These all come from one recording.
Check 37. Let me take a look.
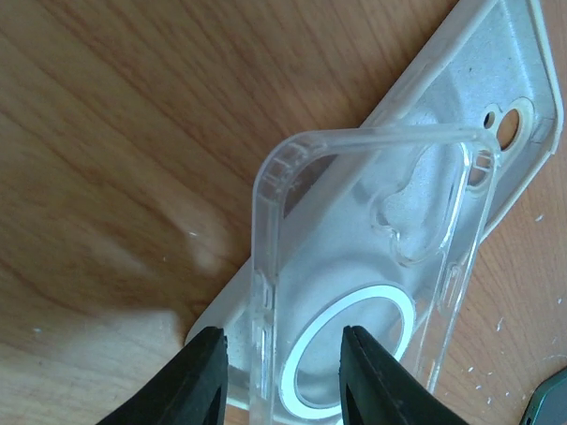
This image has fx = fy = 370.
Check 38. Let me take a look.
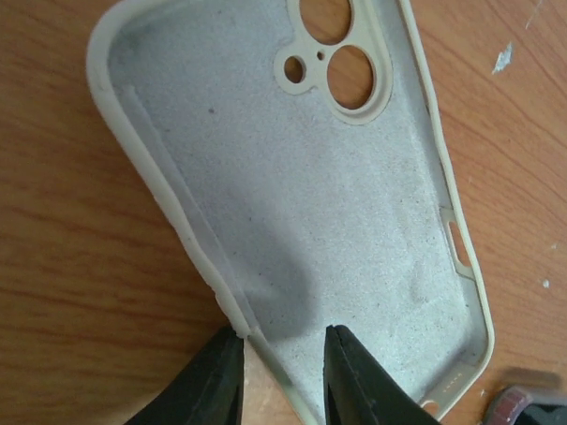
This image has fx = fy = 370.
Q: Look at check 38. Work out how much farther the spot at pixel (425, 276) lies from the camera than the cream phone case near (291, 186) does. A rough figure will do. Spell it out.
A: Thirty-two millimetres.
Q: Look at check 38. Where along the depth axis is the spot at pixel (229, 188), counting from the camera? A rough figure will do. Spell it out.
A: Eighty-eight millimetres.
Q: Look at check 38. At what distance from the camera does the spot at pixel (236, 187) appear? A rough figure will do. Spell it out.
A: Eighty-eight millimetres.
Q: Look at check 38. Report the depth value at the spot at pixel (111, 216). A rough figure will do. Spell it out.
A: Seventy-six millimetres.
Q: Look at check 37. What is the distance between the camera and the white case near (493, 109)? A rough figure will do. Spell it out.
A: One hundred thirty-one millimetres.
